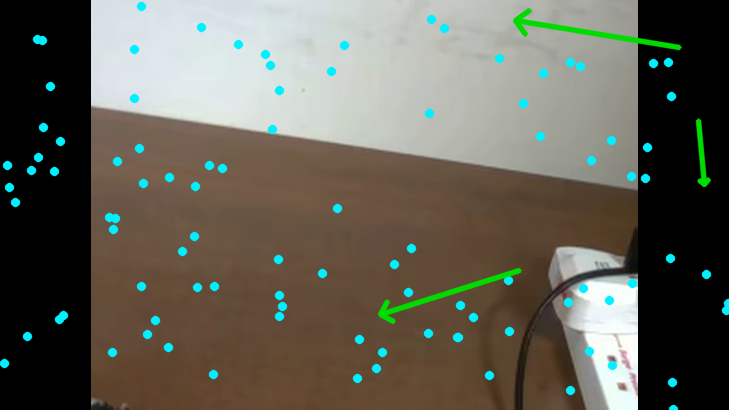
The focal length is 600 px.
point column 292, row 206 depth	50.3 cm
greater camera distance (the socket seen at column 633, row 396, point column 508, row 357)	point column 508, row 357
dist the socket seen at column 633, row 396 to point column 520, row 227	22.7 cm
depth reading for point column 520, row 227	52.0 cm
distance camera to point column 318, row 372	33.8 cm
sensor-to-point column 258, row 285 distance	40.3 cm
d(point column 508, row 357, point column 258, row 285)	17.1 cm
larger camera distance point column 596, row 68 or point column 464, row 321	point column 596, row 68
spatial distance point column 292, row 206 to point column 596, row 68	33.0 cm
